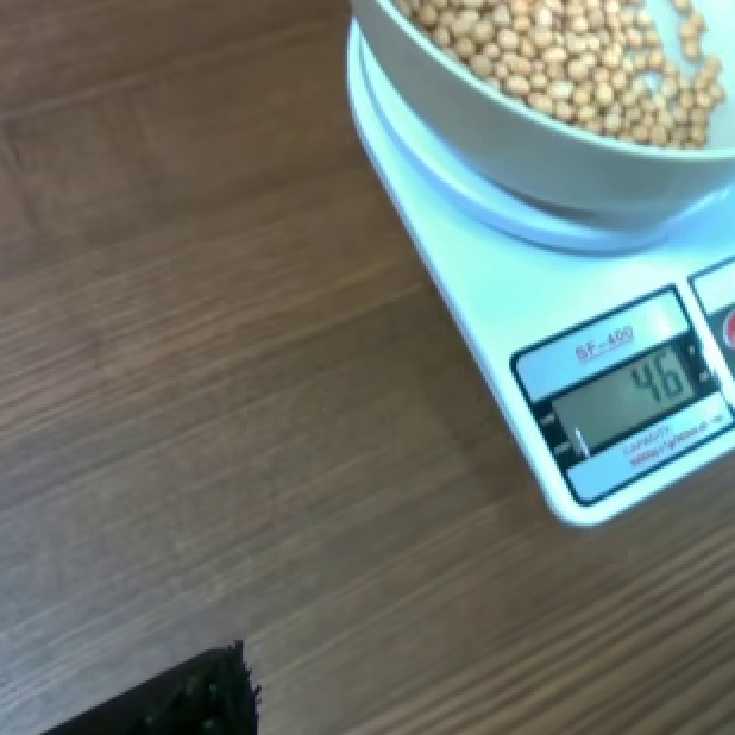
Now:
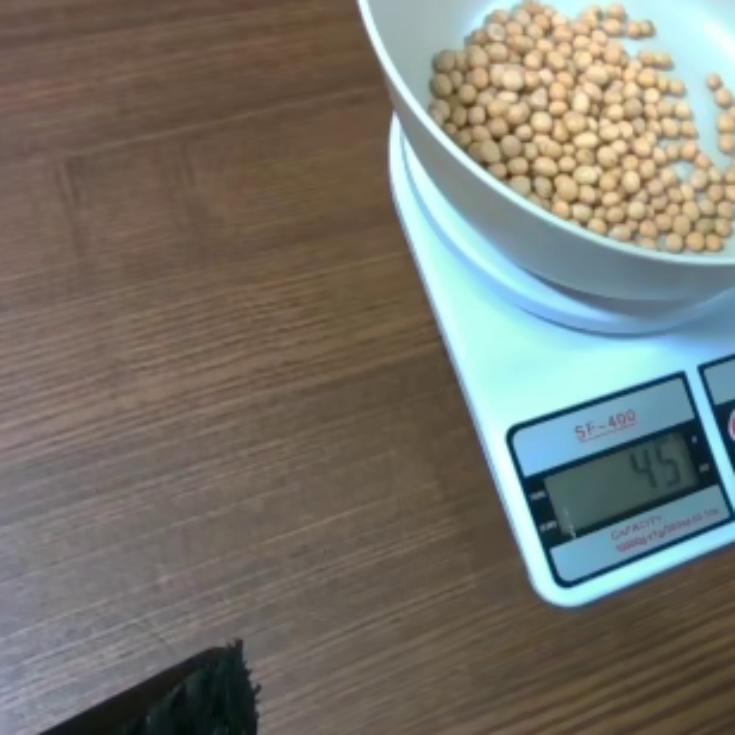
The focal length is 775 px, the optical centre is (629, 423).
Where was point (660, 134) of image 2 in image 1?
[625, 45]
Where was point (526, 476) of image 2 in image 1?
[534, 401]
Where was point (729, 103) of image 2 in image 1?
[688, 9]
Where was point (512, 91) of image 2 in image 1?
[473, 10]
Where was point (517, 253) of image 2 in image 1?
[506, 172]
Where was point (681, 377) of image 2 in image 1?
[672, 289]
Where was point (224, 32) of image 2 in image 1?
out of view
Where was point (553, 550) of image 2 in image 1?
[569, 471]
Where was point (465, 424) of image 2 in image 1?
[462, 359]
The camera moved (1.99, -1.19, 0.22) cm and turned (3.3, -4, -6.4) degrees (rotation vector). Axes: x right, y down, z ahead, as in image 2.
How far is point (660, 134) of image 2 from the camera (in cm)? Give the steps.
Same point in image 1: (625, 45)
Lens distortion: small
Without the rotation = (625, 45) rotated by (-3.3, 4, 6.4) degrees = (717, 102)
Disparity in x = 717 - 660 = 57 px
Pixels from centre = 717 - 629 = 88 px
Depth = (focal length × move right - pixels from centre × move ahead) / disparity = (775 × 1.99 - 88 × 0.22) / 57 = (1542.25 - 19.36) / 57 = 1522.89 / 57 = 26.7 cm
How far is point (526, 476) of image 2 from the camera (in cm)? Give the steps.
Same point in image 1: (534, 401)
Lens distortion: small
Without the rotation = (534, 401) rotated by (-3.3, 4, 6.4) degrees = (589, 438)
Disparity in x = 589 - 526 = 63 px
Pixels from centre = 589 - 629 = -40 px
Depth = (focal length × move right - pixels from centre × move ahead) / disparity = (775 × 1.99 - (-40) × 0.22) / 63 = (1542.25 - (-8.8)) / 63 = 1551.05 / 63 = 24.6 cm
